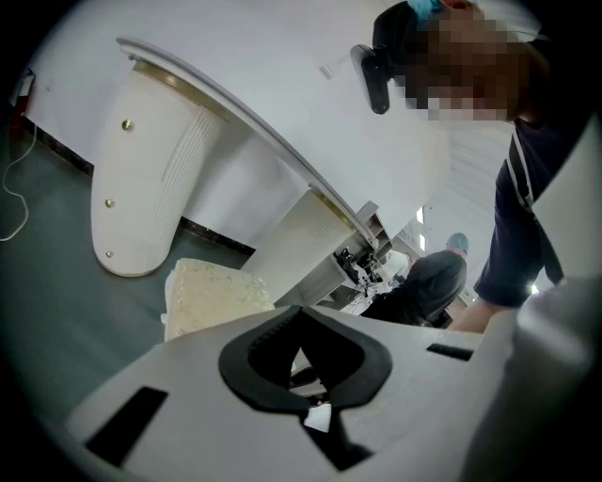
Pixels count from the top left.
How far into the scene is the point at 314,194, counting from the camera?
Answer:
54.8 cm.
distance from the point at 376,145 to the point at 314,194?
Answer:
82.2 cm.
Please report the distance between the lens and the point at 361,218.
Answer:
118.3 cm.
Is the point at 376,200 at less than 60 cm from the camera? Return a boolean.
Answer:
False
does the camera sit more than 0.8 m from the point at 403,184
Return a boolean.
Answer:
True
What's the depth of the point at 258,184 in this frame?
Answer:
81.8 cm.
